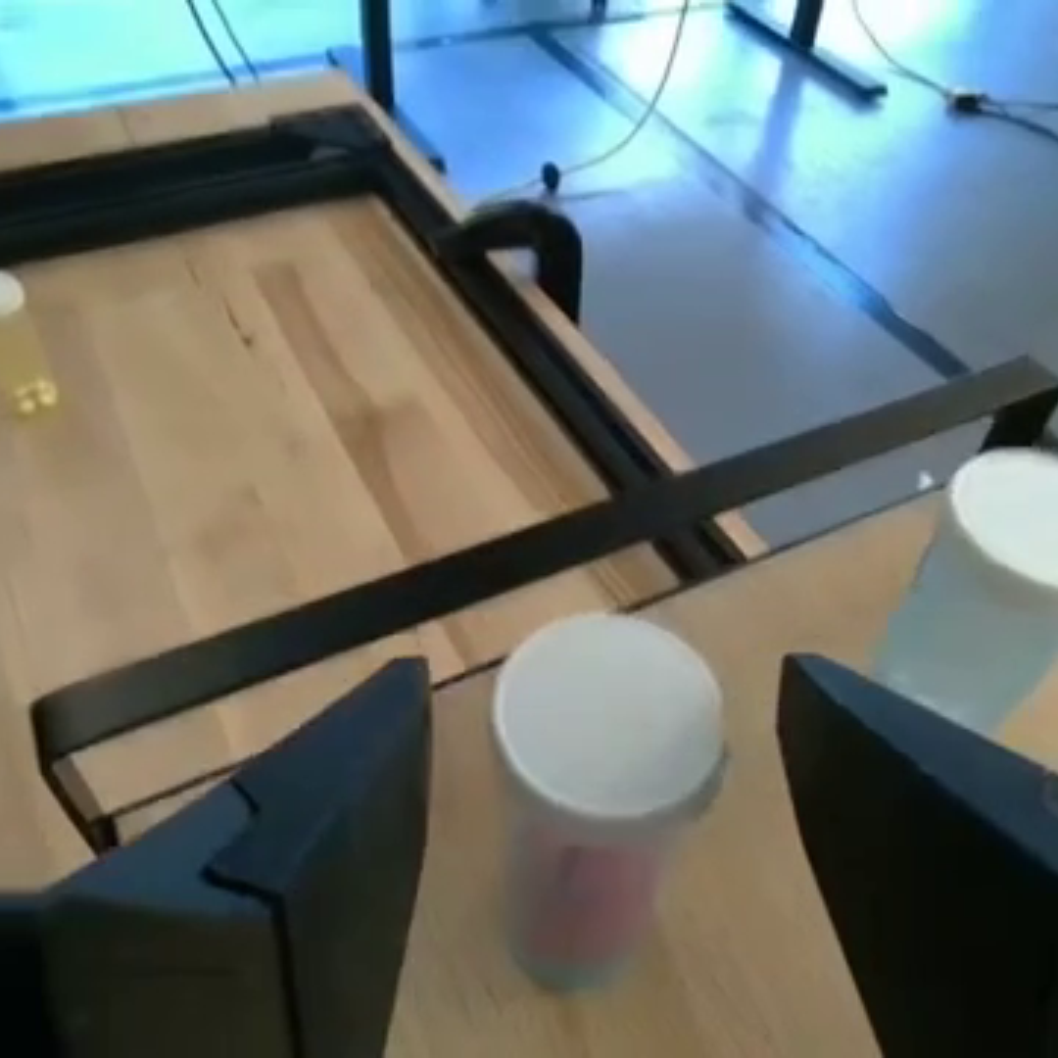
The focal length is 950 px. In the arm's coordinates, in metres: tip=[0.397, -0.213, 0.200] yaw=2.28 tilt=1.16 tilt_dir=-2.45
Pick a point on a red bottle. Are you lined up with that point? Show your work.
Red bottle: pixel (598, 780)
Spot straight below the gripper: (622, 692)
Offset right in the picture: about -0.003 m
Offset up in the picture: about -0.012 m
Picture right, in the arm's axes = (cos(yaw), sin(yaw)) = (cos(2.28), sin(2.28)) = (-0.651, 0.759)
Picture up, in the arm's axes = (-sin(yaw), cos(yaw)) = (-0.759, -0.651)
Move = offset right * picture right + offset up * picture up = -0.003 * (-0.651, 0.759) + (-0.012) * (-0.759, -0.651) = (0.011, 0.006) m
New position = tip + move = (0.397, -0.213) + (0.011, 0.006) = (0.408, -0.207) m
Distance to move = sqrt(0.011^2 + 0.006^2) = 0.013 m
Lined up (within 0.02 m)? 0.013 < 0.02, so yes
